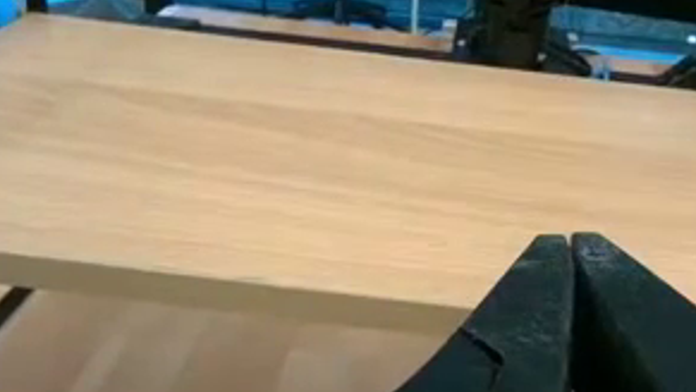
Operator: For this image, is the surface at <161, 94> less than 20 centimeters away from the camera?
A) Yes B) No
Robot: B) No
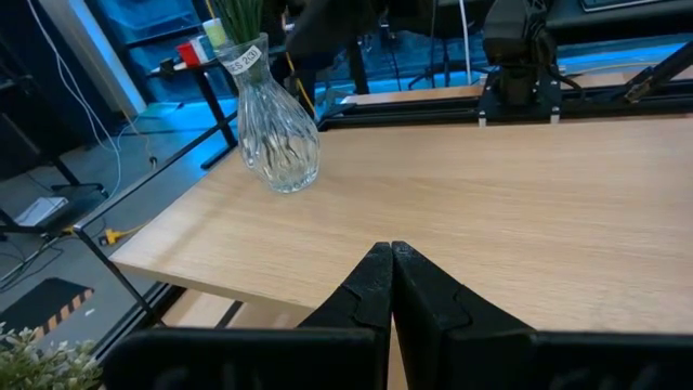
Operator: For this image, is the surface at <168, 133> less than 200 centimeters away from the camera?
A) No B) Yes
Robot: A) No
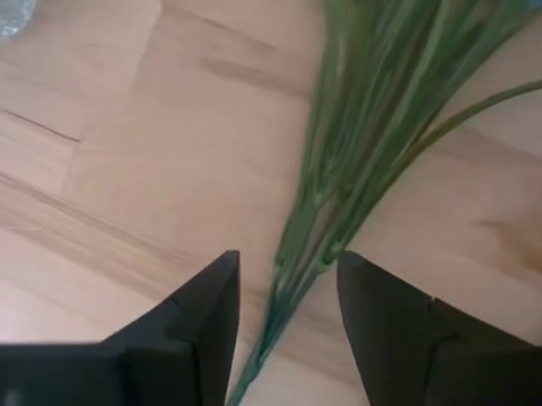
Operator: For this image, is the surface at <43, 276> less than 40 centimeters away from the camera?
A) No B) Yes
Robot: B) Yes
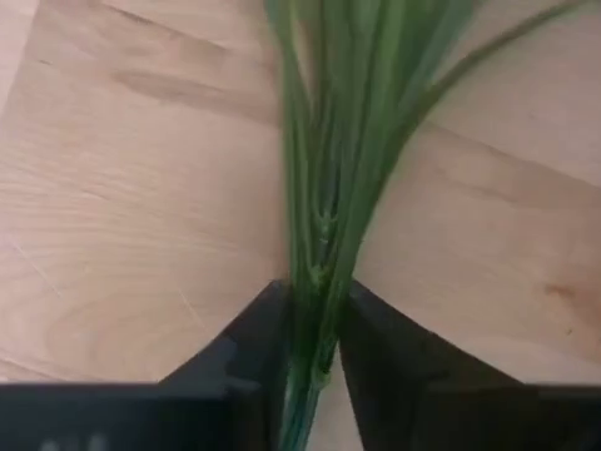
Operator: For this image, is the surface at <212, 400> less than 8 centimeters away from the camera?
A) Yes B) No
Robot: A) Yes
